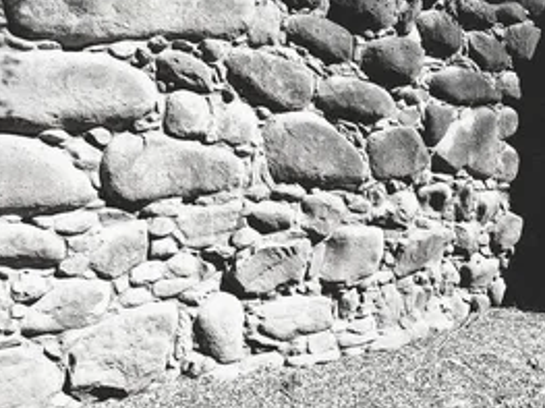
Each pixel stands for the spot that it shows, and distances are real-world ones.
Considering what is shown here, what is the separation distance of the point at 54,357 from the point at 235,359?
2.31 ft

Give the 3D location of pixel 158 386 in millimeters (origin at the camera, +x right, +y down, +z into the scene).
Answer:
(-440, 733, 2612)

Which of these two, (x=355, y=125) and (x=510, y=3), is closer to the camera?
(x=355, y=125)

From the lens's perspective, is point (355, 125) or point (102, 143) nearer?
point (102, 143)

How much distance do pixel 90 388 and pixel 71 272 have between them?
1.48 feet

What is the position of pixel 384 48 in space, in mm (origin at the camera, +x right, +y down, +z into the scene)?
(555, -768, 2978)

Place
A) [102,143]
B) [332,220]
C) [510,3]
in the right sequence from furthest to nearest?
[510,3] > [332,220] > [102,143]

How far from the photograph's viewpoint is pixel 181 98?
2575 millimetres

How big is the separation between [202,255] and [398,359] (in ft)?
3.52

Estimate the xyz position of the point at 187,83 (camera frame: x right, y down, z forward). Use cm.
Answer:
(-33, -49, 258)

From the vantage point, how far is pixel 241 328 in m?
2.76

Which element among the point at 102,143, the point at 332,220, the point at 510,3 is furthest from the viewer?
the point at 510,3

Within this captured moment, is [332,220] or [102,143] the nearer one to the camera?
[102,143]

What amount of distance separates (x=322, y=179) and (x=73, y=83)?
1.10 meters

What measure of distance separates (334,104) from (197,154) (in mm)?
702

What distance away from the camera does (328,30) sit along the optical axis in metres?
2.84

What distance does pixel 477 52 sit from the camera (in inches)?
134

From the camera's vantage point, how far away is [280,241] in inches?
111

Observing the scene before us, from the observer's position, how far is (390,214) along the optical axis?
310cm

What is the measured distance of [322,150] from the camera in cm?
285

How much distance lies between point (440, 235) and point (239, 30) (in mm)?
1532

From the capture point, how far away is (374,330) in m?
3.10

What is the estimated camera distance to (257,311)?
278 cm
